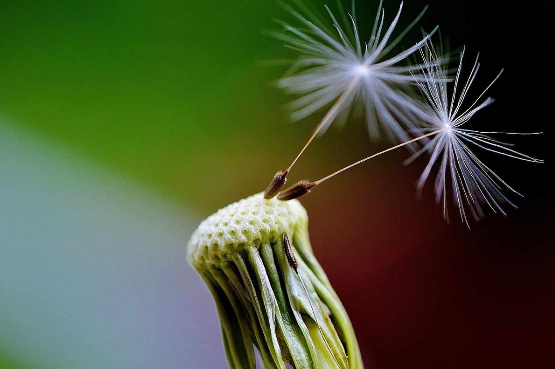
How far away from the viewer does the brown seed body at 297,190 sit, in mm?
34
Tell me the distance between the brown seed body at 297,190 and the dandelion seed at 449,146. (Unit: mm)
13
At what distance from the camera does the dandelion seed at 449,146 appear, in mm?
40
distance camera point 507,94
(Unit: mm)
46
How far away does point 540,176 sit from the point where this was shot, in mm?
46
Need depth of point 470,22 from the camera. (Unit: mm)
47
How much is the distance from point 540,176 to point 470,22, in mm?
15
